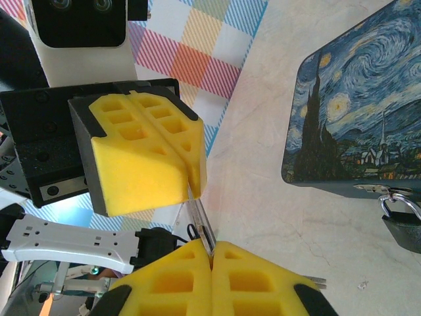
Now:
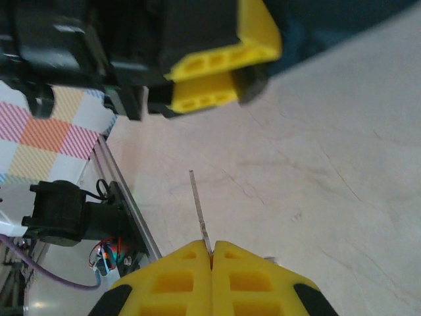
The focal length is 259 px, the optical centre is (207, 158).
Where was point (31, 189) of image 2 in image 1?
[135, 235]
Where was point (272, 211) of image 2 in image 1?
[338, 274]
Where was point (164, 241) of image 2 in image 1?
hidden
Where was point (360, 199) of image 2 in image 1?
out of view
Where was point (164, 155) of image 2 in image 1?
[241, 205]
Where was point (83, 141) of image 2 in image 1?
hidden
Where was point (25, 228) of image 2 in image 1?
[132, 266]
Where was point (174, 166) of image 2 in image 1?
[250, 217]
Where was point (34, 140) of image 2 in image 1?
hidden
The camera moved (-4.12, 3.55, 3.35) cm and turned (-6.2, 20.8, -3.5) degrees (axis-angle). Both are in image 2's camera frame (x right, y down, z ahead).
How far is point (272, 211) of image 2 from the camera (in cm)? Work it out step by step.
Match in image 1: (338, 274)
Lens distortion: small
Corrected for the turn = (338, 274) rotated by (6.2, -20.8, 3.5) degrees = (226, 236)
Shift in x = 226 - 272 = -46 px
Pixels from centre = 226 - 207 = 19 px
Depth = (focal length × move right - pixels from centre × move ahead) / shift = (259 × (-4.12) - 19 × 3.35) / (-46) = (-1067.08 - 63.65) / (-46) = -1130.73 / (-46) = 24.6 cm
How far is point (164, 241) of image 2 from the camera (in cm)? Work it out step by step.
Match in image 1: hidden, so can't triangulate
Depth ≈ 36.3 cm
